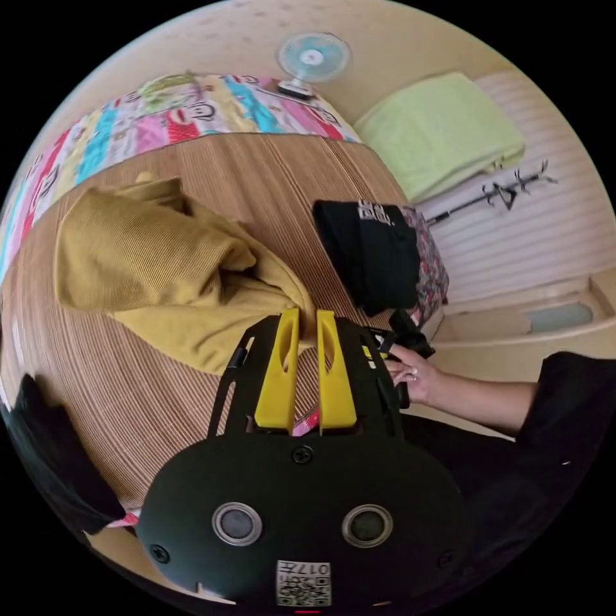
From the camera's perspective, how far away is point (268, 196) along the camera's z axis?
0.482 metres

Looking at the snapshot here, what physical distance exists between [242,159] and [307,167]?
0.826 ft

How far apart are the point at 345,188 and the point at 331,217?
10.31 inches

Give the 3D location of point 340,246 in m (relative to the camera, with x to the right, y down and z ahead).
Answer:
(0.090, -0.213, 0.537)

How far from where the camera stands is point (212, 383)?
345 mm

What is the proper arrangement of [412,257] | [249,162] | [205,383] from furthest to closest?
[412,257] > [249,162] > [205,383]

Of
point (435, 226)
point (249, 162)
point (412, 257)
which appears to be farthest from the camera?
point (435, 226)

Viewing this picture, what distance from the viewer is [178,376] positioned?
12.31 inches

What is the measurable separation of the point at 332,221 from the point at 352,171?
0.449m

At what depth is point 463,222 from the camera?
162.7cm

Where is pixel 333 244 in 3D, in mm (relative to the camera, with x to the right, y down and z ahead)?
(72, -224, 550)

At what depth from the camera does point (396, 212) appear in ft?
2.135

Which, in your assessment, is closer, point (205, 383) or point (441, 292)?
point (205, 383)

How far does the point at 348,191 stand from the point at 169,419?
37.69 inches

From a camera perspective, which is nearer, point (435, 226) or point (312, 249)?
point (312, 249)

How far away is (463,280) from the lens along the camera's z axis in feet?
6.586

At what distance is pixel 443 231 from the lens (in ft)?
6.244

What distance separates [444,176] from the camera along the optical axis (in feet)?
4.188

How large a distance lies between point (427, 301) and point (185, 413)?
96.2 cm

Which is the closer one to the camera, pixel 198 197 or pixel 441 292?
pixel 198 197

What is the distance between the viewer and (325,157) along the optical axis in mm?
633

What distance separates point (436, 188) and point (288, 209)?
6.971 ft

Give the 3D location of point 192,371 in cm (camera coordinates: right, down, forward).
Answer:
(-25.0, 12.1, 32.1)
